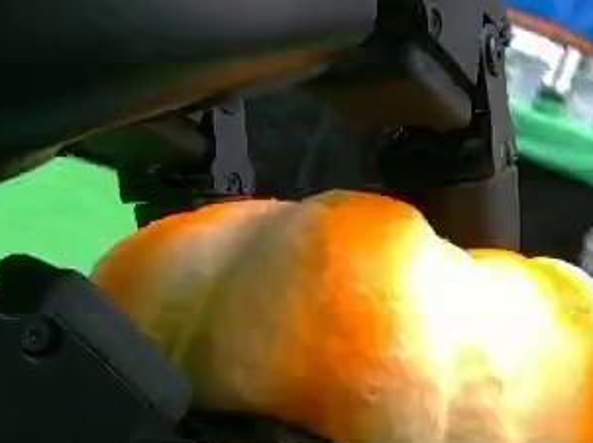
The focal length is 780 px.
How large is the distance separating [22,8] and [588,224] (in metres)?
0.951

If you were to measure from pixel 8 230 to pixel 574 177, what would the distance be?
26.98 inches

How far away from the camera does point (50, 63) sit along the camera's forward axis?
0.065 m

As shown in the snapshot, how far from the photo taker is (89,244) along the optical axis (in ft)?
1.435

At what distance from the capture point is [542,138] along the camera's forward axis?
2.934ft

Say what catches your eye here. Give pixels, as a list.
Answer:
- bread (401, 349)

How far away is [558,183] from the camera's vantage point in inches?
36.06

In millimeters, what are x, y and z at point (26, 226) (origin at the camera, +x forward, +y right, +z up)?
(436, -144, -3)

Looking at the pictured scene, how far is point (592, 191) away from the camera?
916mm

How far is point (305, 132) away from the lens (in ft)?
2.992

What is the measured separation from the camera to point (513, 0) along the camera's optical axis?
996 mm

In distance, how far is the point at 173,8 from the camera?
7.0cm

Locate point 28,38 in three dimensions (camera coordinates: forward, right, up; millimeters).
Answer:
(64, -21, 14)
